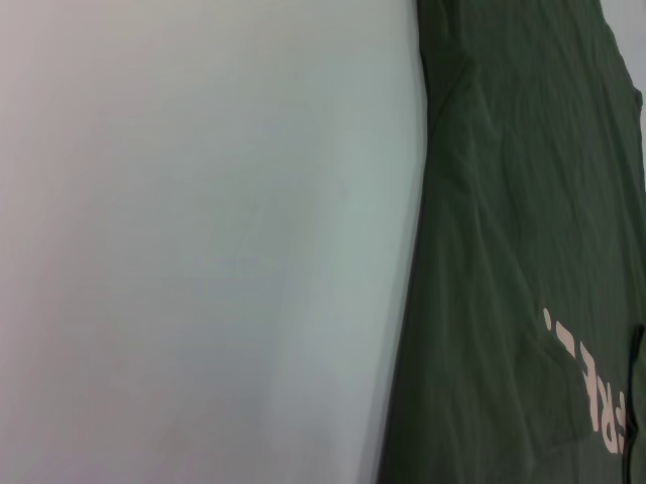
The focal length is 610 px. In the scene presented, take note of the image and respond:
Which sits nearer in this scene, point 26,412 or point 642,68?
point 26,412

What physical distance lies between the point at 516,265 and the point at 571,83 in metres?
0.266

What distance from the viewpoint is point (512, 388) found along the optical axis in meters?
0.282

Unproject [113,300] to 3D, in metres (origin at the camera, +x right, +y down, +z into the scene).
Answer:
(-0.045, 0.012, 0.138)

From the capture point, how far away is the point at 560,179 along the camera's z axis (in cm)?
43.7

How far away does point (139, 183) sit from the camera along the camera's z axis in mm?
150

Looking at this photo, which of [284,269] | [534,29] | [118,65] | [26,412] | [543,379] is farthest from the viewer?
[534,29]

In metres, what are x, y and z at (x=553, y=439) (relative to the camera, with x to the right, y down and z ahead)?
(0.120, 0.098, 0.313)

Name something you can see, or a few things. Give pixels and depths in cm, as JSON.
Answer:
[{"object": "shirt", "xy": [525, 202], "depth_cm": 36.3}]

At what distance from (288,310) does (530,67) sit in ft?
1.083

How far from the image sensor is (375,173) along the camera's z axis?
24.4cm

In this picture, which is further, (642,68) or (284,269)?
(642,68)

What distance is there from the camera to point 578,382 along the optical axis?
1.101 ft

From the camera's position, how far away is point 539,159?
40.6cm

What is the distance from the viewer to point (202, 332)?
0.514 ft

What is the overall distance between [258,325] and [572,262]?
0.312 metres

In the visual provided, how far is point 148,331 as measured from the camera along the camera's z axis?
14.4cm

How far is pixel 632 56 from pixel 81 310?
879 millimetres
